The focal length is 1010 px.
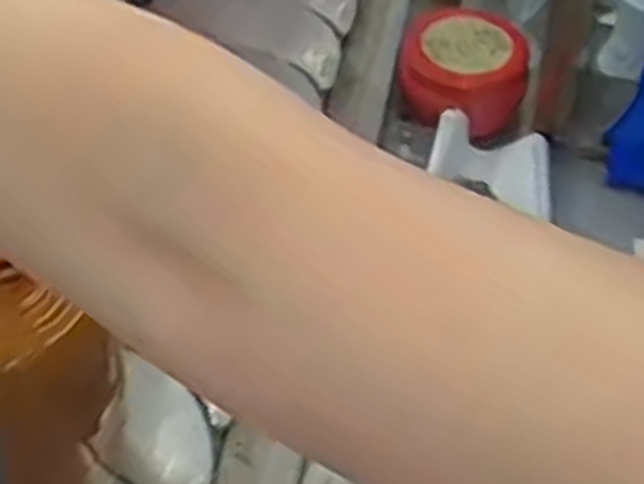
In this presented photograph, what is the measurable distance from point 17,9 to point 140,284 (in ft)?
0.247

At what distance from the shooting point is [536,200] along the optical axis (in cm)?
77.2

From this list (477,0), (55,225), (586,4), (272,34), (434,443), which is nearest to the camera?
(434,443)

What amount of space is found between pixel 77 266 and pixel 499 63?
597 millimetres

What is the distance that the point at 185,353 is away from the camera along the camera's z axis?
0.788 feet

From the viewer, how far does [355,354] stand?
221 mm

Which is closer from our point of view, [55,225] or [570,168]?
[55,225]

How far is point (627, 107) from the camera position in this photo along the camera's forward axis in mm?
807

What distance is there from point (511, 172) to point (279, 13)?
264 mm

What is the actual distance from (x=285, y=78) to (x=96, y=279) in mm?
606

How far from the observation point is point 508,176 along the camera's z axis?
77.1cm

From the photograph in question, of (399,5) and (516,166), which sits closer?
(516,166)

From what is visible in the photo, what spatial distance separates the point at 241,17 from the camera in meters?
0.878

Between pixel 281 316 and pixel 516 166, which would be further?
pixel 516 166

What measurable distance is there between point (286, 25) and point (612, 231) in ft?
1.095

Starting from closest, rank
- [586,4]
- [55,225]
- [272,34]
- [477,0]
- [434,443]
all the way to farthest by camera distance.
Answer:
1. [434,443]
2. [55,225]
3. [586,4]
4. [272,34]
5. [477,0]

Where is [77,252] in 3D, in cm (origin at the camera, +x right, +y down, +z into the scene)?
(-6.0, 0.2, 25.2)

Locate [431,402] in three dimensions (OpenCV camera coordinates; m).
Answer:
(0.023, 0.034, 0.216)

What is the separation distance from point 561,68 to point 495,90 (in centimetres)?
8.3

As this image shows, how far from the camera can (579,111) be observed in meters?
0.801

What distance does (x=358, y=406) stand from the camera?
0.722 ft

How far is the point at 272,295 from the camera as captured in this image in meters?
0.225

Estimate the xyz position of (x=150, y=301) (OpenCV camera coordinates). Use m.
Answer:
(-0.040, 0.014, 0.241)
